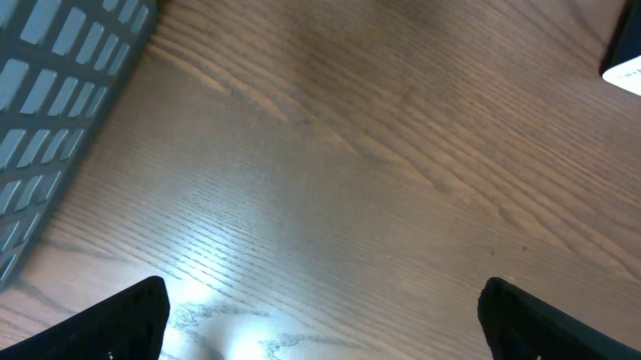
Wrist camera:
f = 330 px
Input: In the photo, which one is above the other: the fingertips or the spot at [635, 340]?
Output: the fingertips
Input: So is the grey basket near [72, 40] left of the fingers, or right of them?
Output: left
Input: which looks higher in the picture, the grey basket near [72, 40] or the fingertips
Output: the grey basket near [72, 40]
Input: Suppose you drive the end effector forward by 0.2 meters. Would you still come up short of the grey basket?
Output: no
